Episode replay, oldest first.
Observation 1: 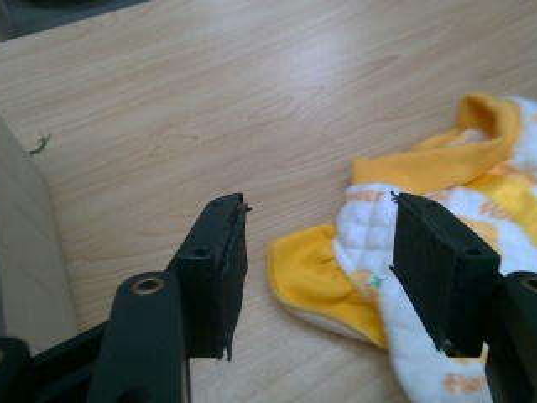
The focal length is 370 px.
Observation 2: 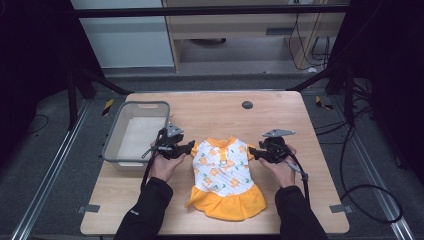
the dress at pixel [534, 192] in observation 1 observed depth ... 18 cm.
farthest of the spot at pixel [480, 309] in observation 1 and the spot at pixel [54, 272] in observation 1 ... The spot at pixel [54, 272] in observation 1.
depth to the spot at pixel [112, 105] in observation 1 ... 26 cm.
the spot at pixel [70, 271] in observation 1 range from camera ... 19 cm.
